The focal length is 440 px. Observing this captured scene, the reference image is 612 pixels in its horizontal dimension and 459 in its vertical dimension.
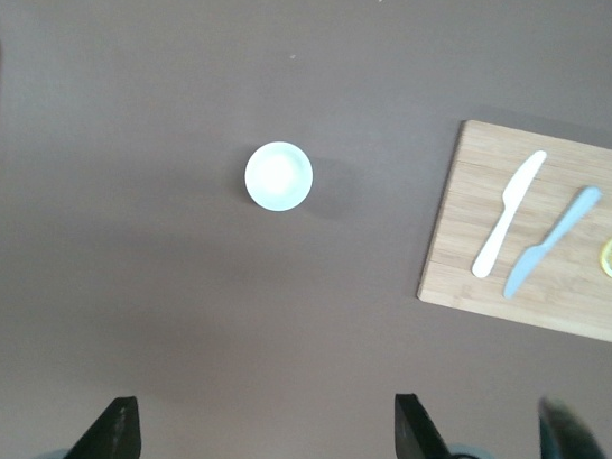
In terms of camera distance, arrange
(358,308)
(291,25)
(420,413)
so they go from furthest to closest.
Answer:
(358,308) > (291,25) > (420,413)

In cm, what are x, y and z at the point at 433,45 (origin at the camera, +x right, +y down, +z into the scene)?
(15.5, -22.5, 53.9)

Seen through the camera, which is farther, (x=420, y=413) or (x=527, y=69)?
(x=527, y=69)

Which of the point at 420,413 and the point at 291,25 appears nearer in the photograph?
the point at 420,413

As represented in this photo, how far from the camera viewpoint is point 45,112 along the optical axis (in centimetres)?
56.3

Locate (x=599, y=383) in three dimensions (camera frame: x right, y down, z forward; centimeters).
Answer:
(40.4, 21.2, 59.7)

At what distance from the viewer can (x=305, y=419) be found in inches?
24.30

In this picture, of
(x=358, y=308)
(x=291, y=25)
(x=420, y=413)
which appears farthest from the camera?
(x=358, y=308)

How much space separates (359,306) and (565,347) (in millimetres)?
287

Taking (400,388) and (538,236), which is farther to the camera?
(400,388)

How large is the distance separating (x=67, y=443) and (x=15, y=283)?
0.26 metres

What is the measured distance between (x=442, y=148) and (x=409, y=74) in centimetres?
10.0

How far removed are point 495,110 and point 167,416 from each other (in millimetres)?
616

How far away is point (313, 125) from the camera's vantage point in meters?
0.56

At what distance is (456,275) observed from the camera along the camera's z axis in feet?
1.86

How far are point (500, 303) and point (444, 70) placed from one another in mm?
307

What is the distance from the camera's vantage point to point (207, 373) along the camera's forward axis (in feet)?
2.00

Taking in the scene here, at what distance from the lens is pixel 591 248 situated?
0.56 metres

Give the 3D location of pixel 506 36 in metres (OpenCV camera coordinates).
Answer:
(0.242, -0.234, 0.535)

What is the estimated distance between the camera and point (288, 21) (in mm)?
539

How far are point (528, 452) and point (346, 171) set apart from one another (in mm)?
480

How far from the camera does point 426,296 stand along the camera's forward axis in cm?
57.4

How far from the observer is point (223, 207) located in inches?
22.67
